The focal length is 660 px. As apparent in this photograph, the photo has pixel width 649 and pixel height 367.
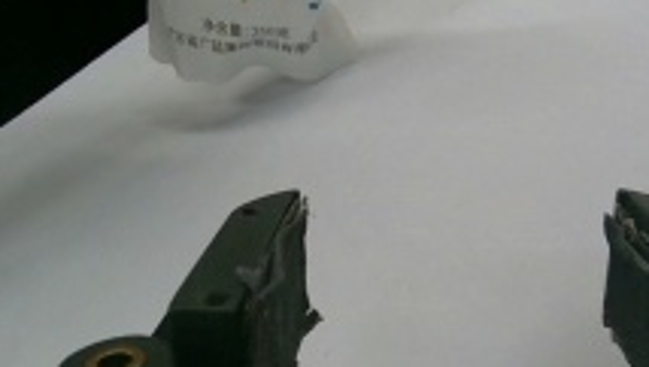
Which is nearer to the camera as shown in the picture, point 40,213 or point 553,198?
point 553,198

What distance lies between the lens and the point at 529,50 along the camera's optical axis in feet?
0.838

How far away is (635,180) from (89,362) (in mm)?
156

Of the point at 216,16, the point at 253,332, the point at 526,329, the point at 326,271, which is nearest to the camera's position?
the point at 253,332

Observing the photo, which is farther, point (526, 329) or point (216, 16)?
point (216, 16)

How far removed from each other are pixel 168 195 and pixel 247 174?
0.116ft

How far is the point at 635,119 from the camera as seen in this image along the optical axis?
19.8 cm

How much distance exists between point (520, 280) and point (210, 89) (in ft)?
0.715

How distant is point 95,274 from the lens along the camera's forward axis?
0.252 metres

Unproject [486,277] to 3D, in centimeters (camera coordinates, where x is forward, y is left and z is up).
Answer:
(17.4, -4.4, -2.5)

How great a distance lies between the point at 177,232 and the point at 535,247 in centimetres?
13.6

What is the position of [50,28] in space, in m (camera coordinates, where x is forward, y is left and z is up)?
(1.002, 0.388, 0.221)

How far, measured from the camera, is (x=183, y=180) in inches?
11.07

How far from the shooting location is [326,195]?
0.232 m

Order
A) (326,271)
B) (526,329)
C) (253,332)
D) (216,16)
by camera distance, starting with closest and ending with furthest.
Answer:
(253,332)
(526,329)
(326,271)
(216,16)

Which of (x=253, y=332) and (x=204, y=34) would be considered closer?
(x=253, y=332)

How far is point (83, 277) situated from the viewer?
0.254 meters

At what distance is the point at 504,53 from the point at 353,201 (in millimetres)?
93

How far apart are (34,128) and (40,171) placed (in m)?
0.063

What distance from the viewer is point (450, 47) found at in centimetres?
28.2

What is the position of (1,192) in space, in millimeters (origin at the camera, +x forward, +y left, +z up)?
(346, 158, -5)

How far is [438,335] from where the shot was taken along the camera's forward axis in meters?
0.165

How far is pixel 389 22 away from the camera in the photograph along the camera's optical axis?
1.062 feet
